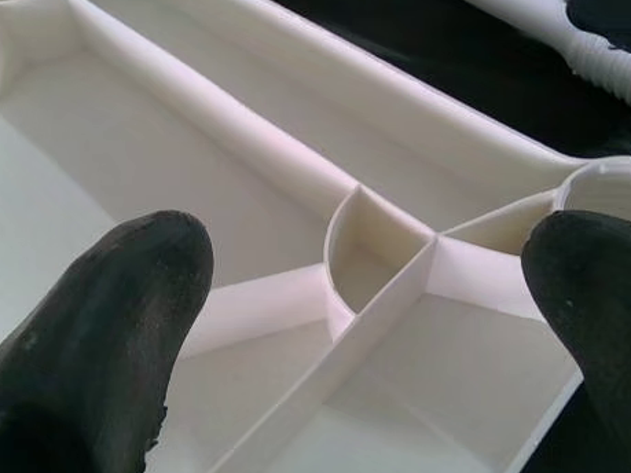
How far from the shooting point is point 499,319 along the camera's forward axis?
0.598 feet

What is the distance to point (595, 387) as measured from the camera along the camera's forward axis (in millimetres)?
84

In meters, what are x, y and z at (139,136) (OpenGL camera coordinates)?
(-0.075, 0.042, -0.238)

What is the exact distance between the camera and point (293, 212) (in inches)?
8.16

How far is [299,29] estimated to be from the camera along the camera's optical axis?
8.96 inches

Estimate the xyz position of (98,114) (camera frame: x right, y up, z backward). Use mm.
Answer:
(-97, 54, -249)

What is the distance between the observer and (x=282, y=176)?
0.205 metres

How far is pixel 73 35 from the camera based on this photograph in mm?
266

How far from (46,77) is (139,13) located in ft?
0.202

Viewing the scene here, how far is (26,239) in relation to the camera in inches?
8.31

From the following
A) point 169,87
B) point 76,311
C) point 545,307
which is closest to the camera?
point 76,311

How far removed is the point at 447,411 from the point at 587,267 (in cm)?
10.1

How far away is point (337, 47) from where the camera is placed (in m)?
0.217

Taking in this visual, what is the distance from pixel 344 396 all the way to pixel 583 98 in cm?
16.2

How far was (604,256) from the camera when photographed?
0.258 ft

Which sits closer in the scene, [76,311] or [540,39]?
[76,311]

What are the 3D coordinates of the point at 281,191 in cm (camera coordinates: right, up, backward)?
(-1.3, 1.7, -21.2)

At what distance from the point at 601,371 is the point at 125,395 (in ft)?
0.215

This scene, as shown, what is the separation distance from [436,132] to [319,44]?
0.202 feet

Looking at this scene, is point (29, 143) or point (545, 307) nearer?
point (545, 307)

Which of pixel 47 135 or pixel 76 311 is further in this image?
pixel 47 135

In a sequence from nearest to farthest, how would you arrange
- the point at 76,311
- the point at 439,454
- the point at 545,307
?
1. the point at 76,311
2. the point at 545,307
3. the point at 439,454

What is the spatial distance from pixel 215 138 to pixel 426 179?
8.7cm
